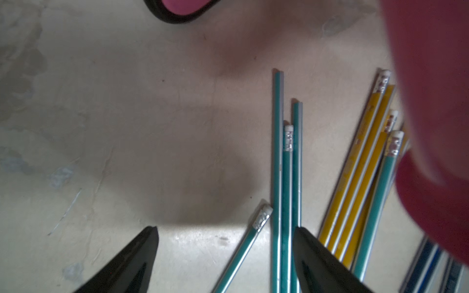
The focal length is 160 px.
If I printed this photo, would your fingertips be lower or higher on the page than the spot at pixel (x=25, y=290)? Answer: higher
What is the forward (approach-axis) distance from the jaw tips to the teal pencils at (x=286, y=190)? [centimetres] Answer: 4 centimetres
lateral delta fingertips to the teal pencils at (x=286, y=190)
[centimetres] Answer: right: 5 centimetres
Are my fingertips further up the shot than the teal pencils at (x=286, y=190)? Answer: no
